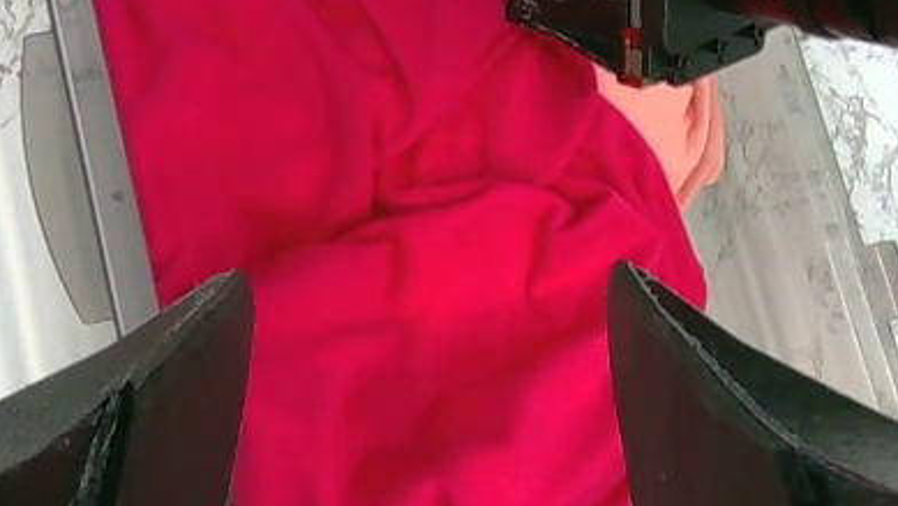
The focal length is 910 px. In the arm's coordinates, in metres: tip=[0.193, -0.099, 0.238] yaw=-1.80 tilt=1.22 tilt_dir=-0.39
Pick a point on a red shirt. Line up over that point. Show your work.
Red shirt: at (400, 292)
Going straight down, the gripper lands at: (197, 392)
Gap right in the picture ~ 0.064 m
Gap up in the picture ~ 0.034 m
Picture right, in the arm's axes = (cos(yaw), sin(yaw)) = (cos(-1.80), sin(-1.80)) = (-0.227, -0.974)
Picture up, in the arm's axes = (-sin(yaw), cos(yaw)) = (0.974, -0.227)
Move = gap right * picture right + gap up * picture up = 0.064 * (-0.227, -0.974) + 0.034 * (0.974, -0.227) = (0.019, -0.070) m
Goal = tip + move = (0.193, -0.099) + (0.019, -0.070) = (0.212, -0.169) m
Length of the move = sqrt(0.019**2 + (-0.070)**2) = 0.073 m
Lined up before the move (within 0.02 m)? 0.073 >= 0.02, so no
